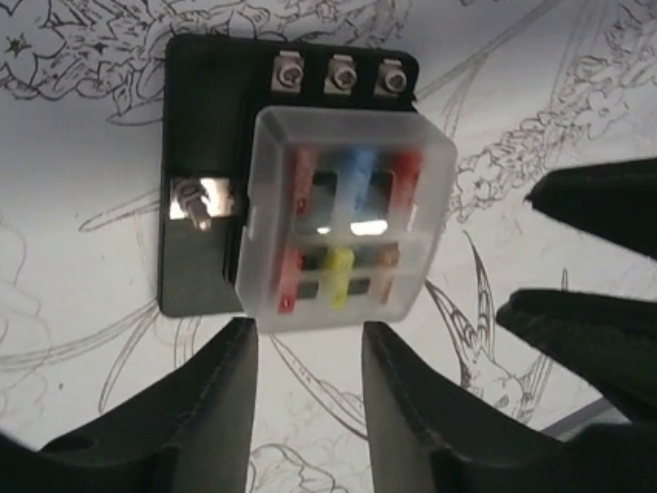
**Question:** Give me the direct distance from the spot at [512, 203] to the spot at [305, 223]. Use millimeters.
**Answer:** Just about 99 millimeters.

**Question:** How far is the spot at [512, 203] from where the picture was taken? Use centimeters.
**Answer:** Its depth is about 22.3 centimeters.

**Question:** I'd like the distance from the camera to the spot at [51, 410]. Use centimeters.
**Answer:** Estimated at 19.4 centimeters.

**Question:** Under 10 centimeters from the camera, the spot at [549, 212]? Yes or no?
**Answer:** no

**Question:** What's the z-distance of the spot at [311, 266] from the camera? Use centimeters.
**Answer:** About 16.4 centimeters.

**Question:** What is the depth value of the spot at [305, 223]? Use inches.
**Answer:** Roughly 6.2 inches from the viewpoint.

